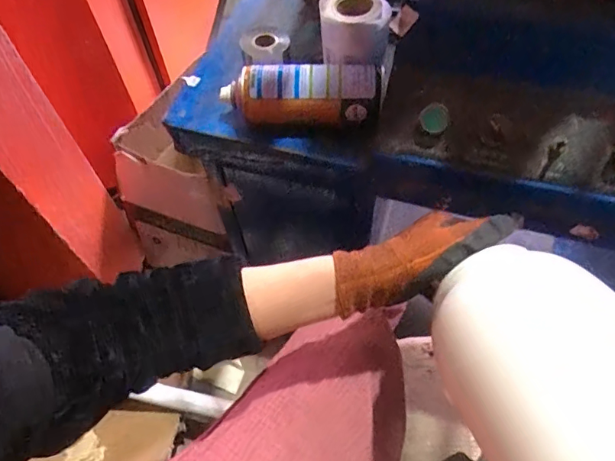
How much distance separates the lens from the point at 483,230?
352mm

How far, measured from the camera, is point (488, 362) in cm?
32.5

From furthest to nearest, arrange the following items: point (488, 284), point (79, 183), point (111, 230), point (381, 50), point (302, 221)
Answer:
1. point (111, 230)
2. point (79, 183)
3. point (302, 221)
4. point (381, 50)
5. point (488, 284)

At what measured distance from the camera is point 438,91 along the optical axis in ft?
1.533

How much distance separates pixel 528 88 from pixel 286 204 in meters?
0.354

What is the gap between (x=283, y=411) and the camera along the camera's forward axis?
17.55 inches

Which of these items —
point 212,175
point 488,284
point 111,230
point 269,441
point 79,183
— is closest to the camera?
point 488,284

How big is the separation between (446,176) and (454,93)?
0.282 feet

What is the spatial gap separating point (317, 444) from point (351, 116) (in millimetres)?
337

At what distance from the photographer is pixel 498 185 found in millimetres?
487

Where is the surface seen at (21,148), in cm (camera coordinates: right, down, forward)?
(-42.9, -12.3, 71.7)

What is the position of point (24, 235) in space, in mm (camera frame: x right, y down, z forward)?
(-409, 7, 691)

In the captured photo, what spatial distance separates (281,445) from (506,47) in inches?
16.54

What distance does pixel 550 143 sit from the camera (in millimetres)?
458

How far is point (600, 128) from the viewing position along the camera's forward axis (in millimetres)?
445

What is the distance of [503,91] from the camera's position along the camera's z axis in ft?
1.488

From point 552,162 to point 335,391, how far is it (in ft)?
0.993

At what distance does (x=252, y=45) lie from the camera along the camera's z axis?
59.4cm

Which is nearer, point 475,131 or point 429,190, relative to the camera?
point 475,131

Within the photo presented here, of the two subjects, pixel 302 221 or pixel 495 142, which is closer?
pixel 495 142

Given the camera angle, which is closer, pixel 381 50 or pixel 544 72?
pixel 544 72

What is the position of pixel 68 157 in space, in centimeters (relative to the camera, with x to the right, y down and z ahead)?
(-40.1, -12.2, 80.3)

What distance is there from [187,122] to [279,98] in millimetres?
127
